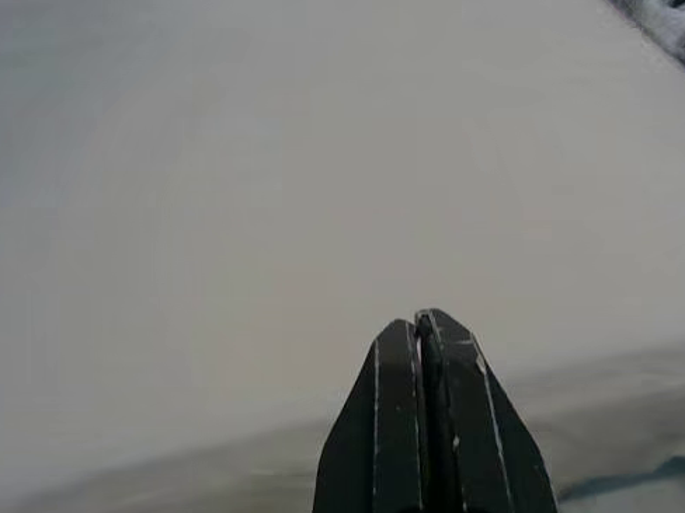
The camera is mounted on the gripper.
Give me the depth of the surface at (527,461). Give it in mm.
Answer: 70 mm.
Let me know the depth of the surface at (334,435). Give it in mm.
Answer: 79 mm.
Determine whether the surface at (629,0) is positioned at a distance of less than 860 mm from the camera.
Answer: Yes.
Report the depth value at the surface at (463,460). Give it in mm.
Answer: 68 mm.
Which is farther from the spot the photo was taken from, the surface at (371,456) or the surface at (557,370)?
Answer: The surface at (557,370).
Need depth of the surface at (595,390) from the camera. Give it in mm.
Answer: 384 mm.
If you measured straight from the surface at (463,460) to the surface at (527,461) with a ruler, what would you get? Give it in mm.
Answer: 8 mm.
